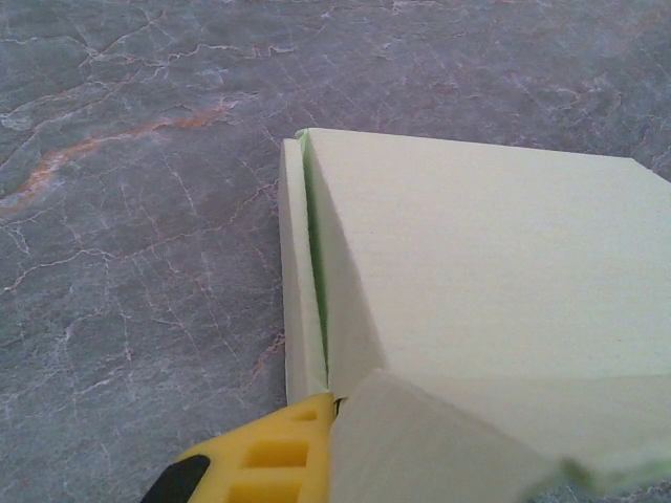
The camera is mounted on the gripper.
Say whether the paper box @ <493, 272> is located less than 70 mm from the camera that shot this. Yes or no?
no
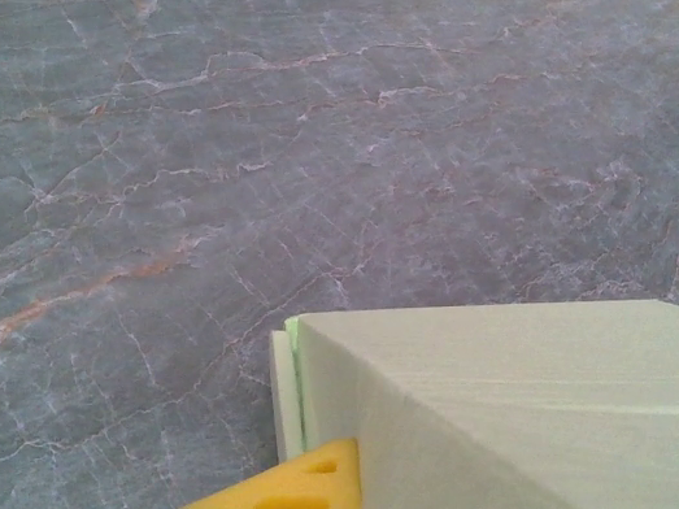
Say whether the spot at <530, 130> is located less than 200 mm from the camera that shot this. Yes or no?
no
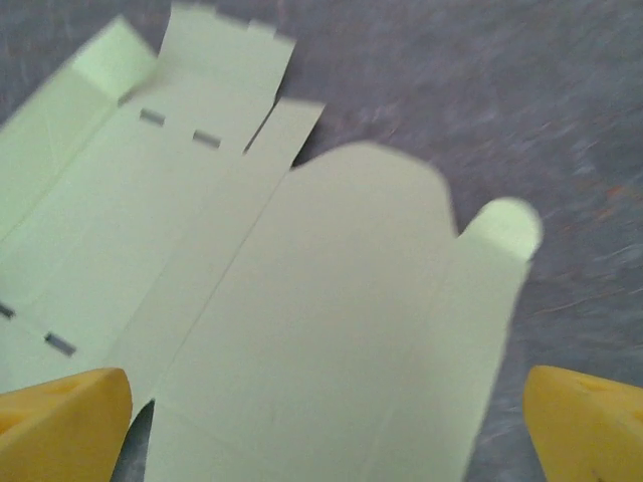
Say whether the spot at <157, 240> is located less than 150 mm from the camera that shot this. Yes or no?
no
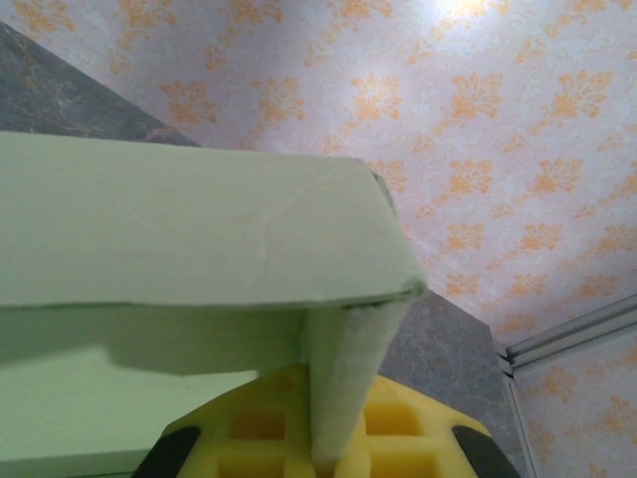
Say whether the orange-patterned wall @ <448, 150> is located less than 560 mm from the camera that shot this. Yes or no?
yes
